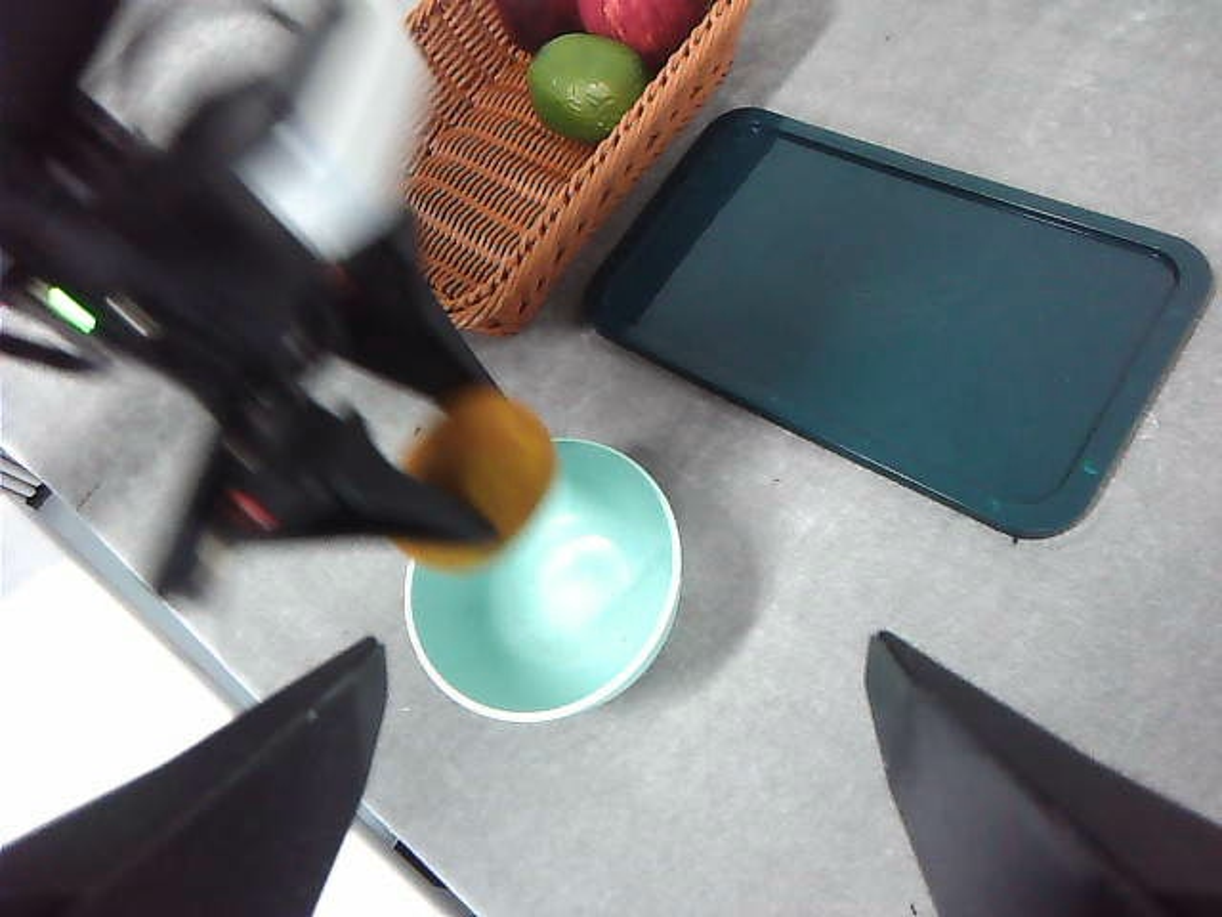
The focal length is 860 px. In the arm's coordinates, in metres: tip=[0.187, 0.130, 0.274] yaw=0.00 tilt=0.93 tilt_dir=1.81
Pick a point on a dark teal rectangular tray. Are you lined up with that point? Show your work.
Dark teal rectangular tray: at (974, 335)
Spot straight below the gripper: (817, 846)
Error right in the image ≈ 0.094 m
Error up in the image ≈ 0.214 m
Image right, in the arm's axes = (cos(yaw), sin(yaw)) = (cos(0.00), sin(0.00)) = (1.000, 0.000)
Image up, in the arm's axes = (-sin(yaw), cos(yaw)) = (0.000, 1.000)
Move = error right · image right + error up · image up = 0.094 · (1.000, 0.000) + 0.214 · (0.000, 1.000) = (0.094, 0.214) m
New position = tip + move = (0.187, 0.130) + (0.094, 0.214) = (0.281, 0.344) m
Length of the move = √(0.094² + 0.214²) = 0.234 m
Lined up (within 0.02 m)? 0.234 ≥ 0.02, so no
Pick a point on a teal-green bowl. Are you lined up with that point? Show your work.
Teal-green bowl: at (537, 635)
Spot straight below the gripper: (817, 846)
Error right in the image ≈ -0.119 m
Error up in the image ≈ 0.090 m
Image right, in the arm's axes = (cos(yaw), sin(yaw)) = (cos(0.00), sin(0.00)) = (1.000, 0.000)
Image up, in the arm's axes = (-sin(yaw), cos(yaw)) = (0.000, 1.000)
Move = error right · image right + error up · image up = -0.119 · (1.000, 0.000) + 0.090 · (0.000, 1.000) = (-0.119, 0.090) m
New position = tip + move = (0.187, 0.130) + (-0.119, 0.090) = (0.068, 0.220) m
Length of the move = √((-0.119)² + 0.090²) = 0.149 m
Lined up (within 0.02 m)? 0.149 ≥ 0.02, so no
